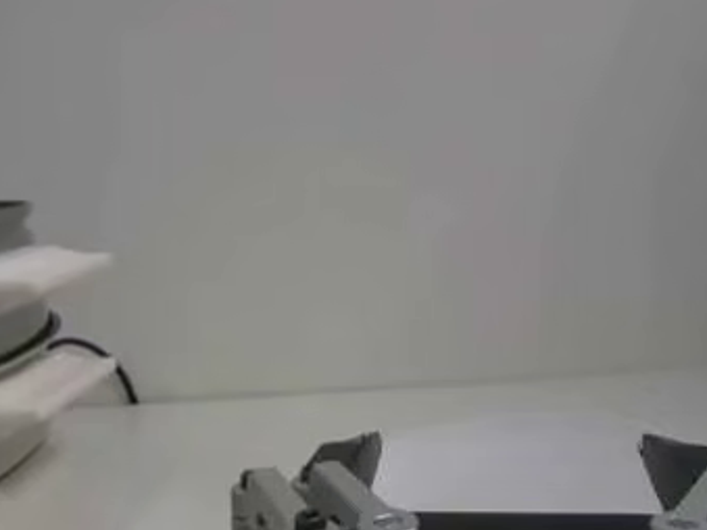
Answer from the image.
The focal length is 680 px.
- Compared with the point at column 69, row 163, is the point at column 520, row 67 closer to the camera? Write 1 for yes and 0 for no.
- 1
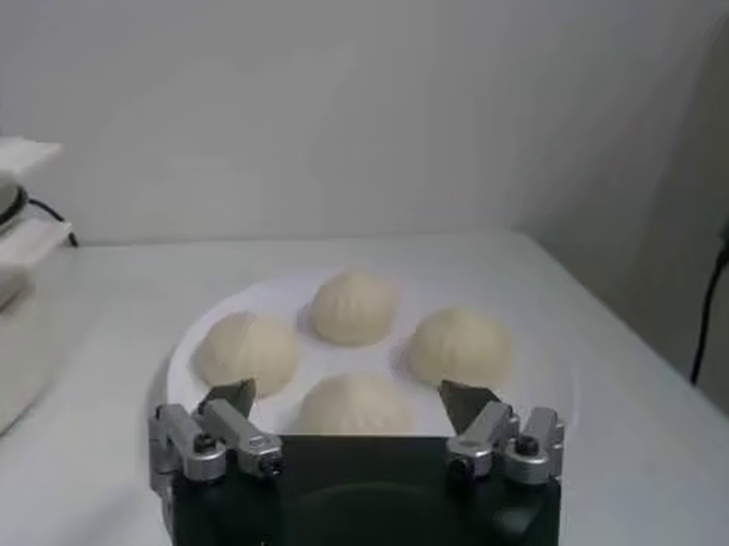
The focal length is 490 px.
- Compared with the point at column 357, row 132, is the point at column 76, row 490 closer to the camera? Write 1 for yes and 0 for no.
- 1
